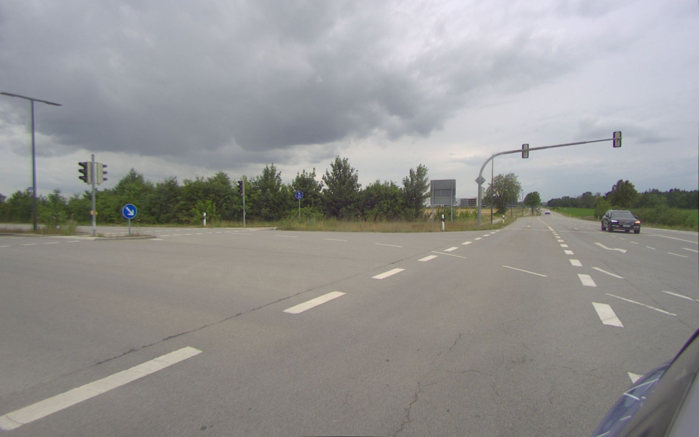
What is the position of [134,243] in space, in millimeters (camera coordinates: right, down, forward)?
(-7626, 1011, 13105)

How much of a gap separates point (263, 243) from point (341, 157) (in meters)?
24.7

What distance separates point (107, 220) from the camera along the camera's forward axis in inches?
1255

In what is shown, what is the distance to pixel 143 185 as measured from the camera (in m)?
33.8

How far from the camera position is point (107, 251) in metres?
10.7

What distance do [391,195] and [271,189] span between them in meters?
11.9

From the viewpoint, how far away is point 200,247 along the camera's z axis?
39.1ft

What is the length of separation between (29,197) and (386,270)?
47987 millimetres

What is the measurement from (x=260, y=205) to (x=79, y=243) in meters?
19.4

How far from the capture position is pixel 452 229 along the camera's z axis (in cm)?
2391

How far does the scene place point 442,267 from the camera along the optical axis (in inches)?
349

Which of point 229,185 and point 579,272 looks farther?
point 229,185

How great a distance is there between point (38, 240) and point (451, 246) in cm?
1599

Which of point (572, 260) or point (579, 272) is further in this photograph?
point (572, 260)

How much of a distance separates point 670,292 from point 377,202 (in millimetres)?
32024

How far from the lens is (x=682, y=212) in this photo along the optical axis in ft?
153

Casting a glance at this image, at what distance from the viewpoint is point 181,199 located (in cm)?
3063

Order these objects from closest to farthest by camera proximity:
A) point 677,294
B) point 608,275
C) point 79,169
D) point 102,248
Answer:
1. point 677,294
2. point 608,275
3. point 102,248
4. point 79,169

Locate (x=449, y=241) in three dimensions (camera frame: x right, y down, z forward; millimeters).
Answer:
(4479, 1143, 15481)

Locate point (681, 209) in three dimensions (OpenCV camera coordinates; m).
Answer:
(44.67, -0.66, 47.99)

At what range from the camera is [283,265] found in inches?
342

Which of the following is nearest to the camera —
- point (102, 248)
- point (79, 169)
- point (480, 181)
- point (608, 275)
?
point (608, 275)

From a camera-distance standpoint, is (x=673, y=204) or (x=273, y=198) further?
(x=673, y=204)
